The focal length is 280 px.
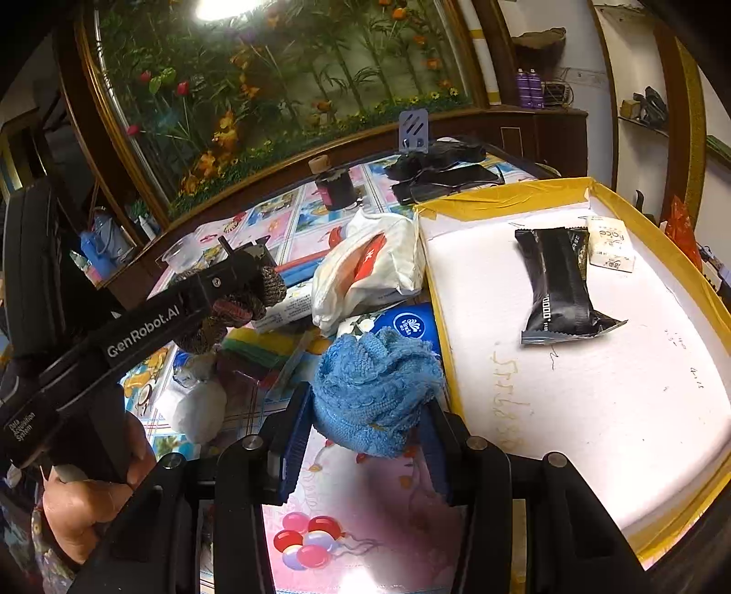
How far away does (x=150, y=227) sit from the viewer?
1243mm

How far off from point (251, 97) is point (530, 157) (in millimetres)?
1410

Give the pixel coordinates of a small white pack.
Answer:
[610,244]

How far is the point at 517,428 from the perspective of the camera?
0.137m

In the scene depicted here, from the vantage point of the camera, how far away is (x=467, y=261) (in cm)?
25.0

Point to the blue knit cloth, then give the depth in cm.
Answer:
(375, 384), 10.4 cm

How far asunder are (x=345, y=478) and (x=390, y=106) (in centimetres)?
147.0

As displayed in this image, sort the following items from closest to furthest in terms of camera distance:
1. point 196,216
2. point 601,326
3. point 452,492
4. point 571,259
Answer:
point 452,492
point 601,326
point 571,259
point 196,216

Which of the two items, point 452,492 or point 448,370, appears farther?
point 448,370

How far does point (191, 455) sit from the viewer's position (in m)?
0.194

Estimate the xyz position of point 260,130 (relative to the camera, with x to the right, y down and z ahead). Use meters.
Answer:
(-0.492, -0.910, 1.096)

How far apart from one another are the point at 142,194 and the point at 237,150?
61.9 cm

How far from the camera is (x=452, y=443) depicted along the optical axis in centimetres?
7.7

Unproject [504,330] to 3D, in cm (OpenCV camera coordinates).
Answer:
(10.5, 1.1, 18.7)

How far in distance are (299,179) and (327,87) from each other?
0.506 metres

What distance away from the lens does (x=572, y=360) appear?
0.149 metres

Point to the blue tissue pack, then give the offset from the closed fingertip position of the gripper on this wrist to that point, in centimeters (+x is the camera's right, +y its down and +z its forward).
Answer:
[406,324], offset (3.0, -3.0, 6.1)

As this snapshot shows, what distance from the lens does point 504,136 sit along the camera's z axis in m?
1.072

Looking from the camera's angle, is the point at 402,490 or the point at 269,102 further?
the point at 269,102

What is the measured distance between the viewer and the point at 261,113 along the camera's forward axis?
1032 mm
